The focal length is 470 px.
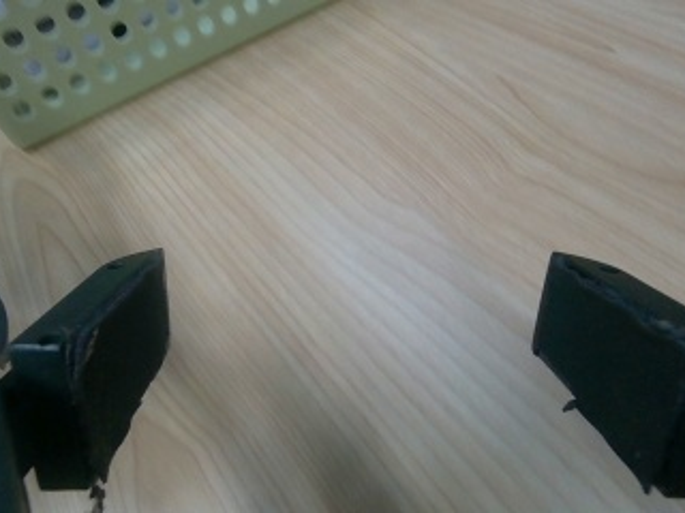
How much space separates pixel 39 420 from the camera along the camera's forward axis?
61 mm

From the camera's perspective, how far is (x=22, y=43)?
20.1 cm

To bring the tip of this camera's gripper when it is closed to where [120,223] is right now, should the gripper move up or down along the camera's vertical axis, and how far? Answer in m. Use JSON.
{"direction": "up", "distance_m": 0.021}

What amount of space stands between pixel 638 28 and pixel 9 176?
13.31 inches

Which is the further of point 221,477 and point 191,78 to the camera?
point 191,78

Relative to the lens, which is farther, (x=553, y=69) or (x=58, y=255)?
(x=553, y=69)

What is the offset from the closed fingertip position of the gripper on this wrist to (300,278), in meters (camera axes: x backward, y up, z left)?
(-0.067, -0.002, 0.016)

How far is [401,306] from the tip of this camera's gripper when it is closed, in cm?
6.3

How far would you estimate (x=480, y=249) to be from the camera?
7.27 inches

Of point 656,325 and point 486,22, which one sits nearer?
point 656,325

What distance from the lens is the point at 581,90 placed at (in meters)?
0.235

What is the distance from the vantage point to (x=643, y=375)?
0.073 m

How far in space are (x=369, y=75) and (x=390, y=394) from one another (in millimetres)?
172

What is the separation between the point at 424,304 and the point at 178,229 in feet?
0.351

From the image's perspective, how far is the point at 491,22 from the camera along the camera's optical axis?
274mm

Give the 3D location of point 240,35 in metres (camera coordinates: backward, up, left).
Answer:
(-0.267, 0.129, 0.060)

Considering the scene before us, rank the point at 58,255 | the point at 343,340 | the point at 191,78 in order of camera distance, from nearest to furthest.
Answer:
the point at 343,340 < the point at 58,255 < the point at 191,78

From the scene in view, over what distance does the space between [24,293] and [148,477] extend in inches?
3.79

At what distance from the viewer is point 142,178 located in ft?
0.702

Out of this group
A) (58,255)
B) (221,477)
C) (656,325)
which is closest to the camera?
(656,325)

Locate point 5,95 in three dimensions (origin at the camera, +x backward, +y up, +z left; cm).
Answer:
(-20.7, 7.7, 16.0)

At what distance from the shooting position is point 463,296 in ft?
0.568

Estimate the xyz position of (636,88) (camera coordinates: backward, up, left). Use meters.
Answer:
(-0.234, 0.081, -0.141)

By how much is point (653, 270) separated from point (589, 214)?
3.0 cm

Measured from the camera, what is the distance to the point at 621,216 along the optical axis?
0.625ft

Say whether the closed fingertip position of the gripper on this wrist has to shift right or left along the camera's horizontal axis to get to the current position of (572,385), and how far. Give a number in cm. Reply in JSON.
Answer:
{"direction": "right", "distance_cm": 4.2}
